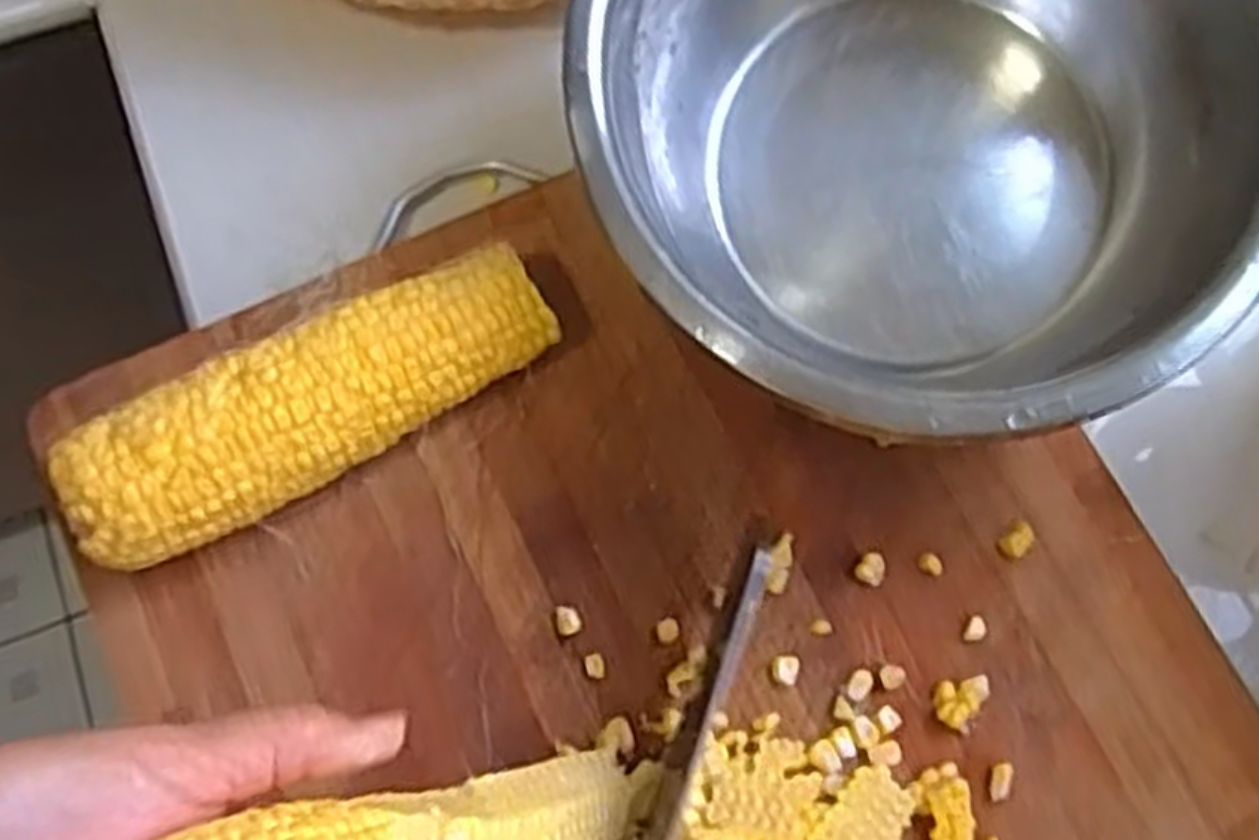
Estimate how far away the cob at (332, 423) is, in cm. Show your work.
Endpoints: (65, 528), (538, 289)
Real size ≈ 18.6 cm
Size in pixels = sqrt((538 - 65)^2 + (528 - 289)^2) = 530 px
Focal length ≈ 1180 px
Depth = focal length * real size / size in pixels = 1180 * 18.6 / 530 = 41.4 cm
